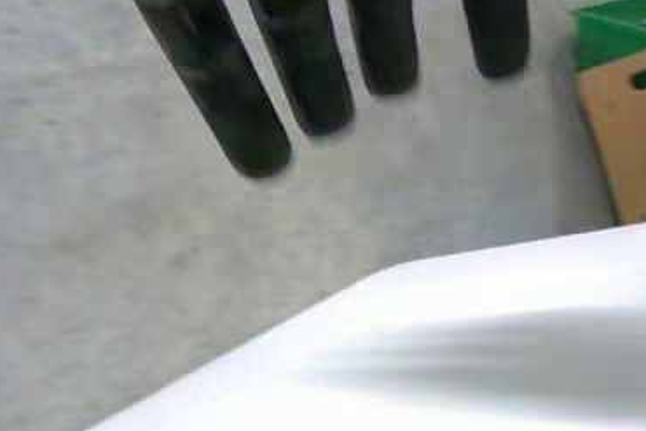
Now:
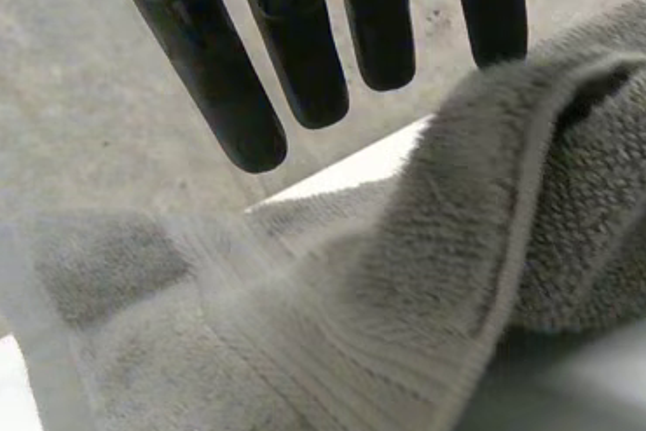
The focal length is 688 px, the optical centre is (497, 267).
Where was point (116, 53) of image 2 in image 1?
out of view
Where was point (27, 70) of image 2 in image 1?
out of view
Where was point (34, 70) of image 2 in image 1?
out of view
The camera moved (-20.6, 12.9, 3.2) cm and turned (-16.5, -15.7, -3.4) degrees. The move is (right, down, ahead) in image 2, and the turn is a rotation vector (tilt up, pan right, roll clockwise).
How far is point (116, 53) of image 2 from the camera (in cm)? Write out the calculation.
Match in image 1: out of view, so can't triangulate
Depth by eye: about 48.3 cm
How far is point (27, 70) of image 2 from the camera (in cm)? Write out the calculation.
Match in image 1: out of view, so can't triangulate
Depth by eye: about 45.7 cm
